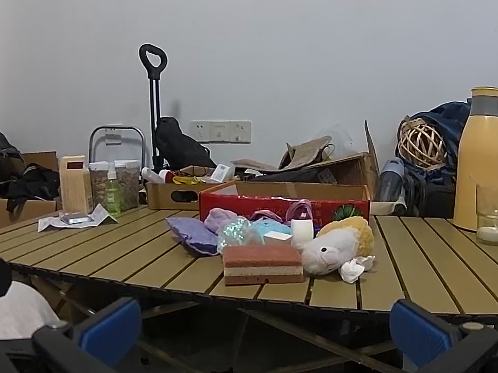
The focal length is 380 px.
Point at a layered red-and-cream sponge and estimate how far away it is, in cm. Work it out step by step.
Location: (263, 265)
Edges: (223, 265), (300, 261)
Size in the image = sqrt((300 - 223)^2 + (265 - 261)^2) = 77 px
Actual size: about 9.6 cm
Distance = focal length * actual size / size in the image = 380 * 9.6 / 77 = 47.4 cm
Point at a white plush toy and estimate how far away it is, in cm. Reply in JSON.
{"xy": [330, 251], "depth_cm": 48.1}
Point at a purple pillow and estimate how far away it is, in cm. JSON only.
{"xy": [191, 234], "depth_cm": 58.6}
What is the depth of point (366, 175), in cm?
104.5
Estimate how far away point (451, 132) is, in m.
1.15
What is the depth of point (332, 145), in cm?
124.7
